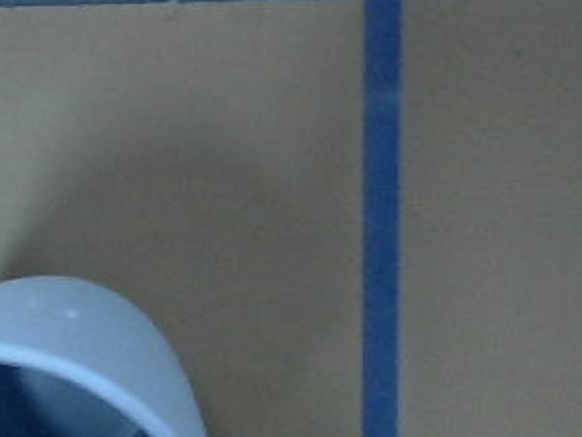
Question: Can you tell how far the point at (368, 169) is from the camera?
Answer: Roughly 0.250 m.

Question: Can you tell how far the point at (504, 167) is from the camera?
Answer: Roughly 0.255 m.

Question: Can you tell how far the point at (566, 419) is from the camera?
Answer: Roughly 0.266 m.

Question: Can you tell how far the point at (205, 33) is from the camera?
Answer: Roughly 0.240 m.

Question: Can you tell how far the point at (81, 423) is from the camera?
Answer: Roughly 0.249 m.

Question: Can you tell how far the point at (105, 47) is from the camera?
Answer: Roughly 0.237 m.

